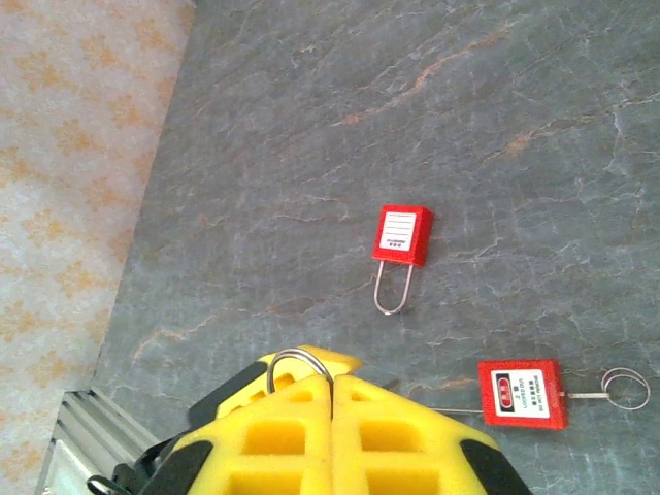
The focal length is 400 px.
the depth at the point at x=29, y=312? It's about 23.2 in away.
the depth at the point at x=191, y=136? It's about 22.7 in away.
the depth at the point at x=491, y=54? It's about 12.8 in away.
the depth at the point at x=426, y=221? It's about 12.4 in away.
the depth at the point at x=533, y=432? It's about 9.9 in away.
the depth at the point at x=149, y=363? It's about 20.4 in away.
